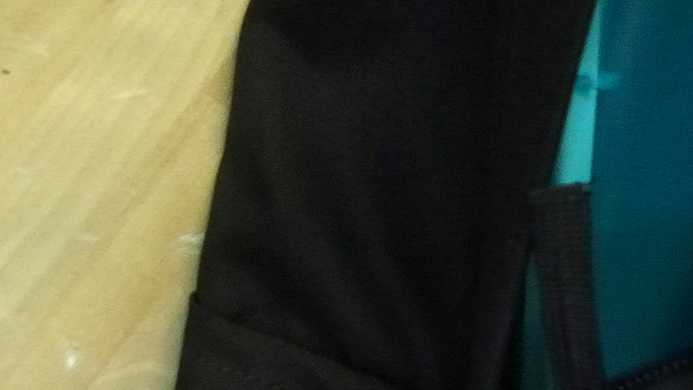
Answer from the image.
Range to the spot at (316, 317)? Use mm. 245 millimeters
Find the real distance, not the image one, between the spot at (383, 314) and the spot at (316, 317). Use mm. 18 millimeters
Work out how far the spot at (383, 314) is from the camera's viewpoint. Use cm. 24.0 centimeters
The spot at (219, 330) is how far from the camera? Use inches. 9.9 inches
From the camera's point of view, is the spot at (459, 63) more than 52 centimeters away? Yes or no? No
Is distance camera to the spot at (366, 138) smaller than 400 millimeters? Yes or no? Yes
